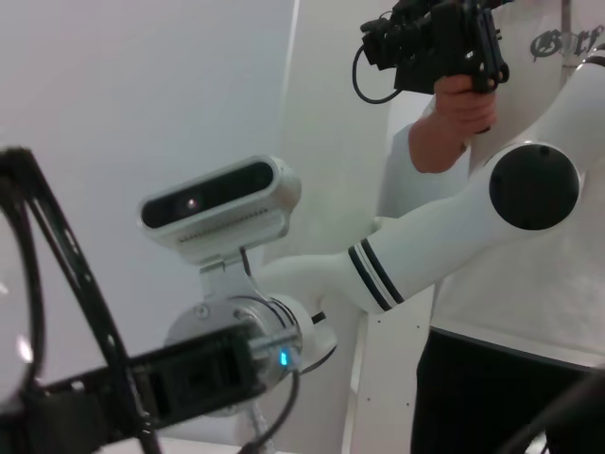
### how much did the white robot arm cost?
can't tell from the photo

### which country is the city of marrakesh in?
marrakesh is in morocco.

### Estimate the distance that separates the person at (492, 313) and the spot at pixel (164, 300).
Roughly 51.1 centimetres.

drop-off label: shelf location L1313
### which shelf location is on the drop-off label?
shelf location L1313

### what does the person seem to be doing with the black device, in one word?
holding

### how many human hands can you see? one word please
one

